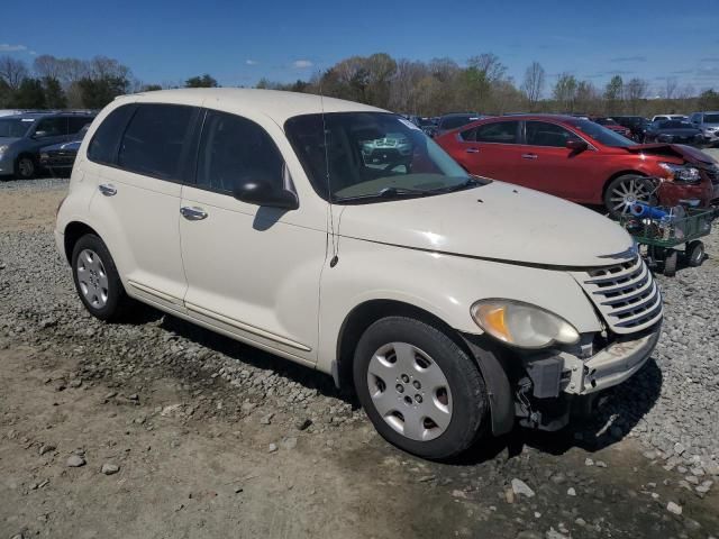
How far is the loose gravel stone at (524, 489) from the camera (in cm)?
314.8
